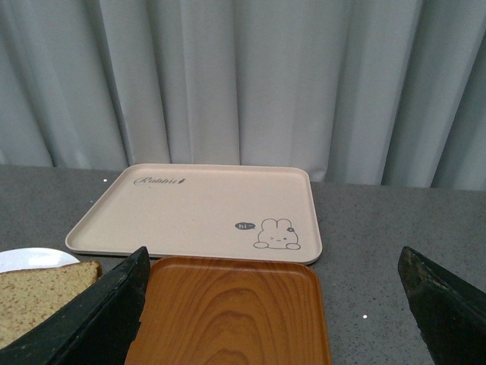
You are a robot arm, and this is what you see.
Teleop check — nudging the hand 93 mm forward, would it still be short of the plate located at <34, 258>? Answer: Yes.
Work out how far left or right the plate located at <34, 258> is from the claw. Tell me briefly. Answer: 293 mm left.
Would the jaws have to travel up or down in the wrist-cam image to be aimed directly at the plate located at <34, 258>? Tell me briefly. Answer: Camera frame says down.
